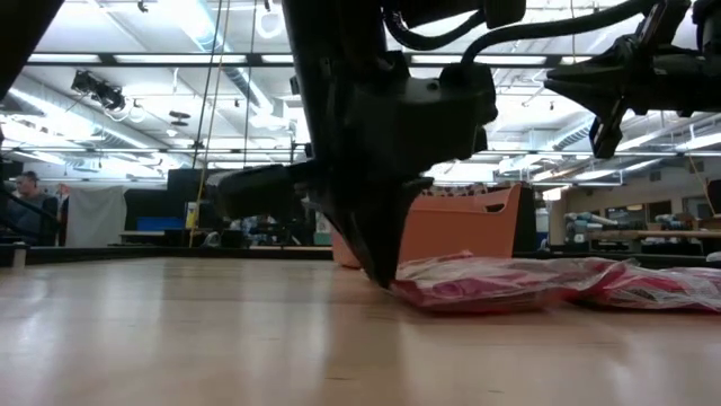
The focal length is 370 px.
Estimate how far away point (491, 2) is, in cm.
19.2
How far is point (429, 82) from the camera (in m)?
0.190
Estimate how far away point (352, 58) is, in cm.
19.6
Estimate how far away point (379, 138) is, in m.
0.174
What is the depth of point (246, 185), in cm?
16.9
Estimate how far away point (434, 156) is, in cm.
16.7
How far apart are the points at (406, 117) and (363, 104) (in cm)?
3.0
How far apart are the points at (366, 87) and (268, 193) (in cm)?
7.0
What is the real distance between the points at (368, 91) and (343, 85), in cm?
2.5
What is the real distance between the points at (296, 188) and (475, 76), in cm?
10.5
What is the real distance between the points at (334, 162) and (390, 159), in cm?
5.7
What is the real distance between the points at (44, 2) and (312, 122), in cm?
31.7
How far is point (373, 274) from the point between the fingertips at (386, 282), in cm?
1.1
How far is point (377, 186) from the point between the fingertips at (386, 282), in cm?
6.7
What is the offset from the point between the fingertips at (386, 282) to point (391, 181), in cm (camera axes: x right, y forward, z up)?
0.2, -1.8, 6.9
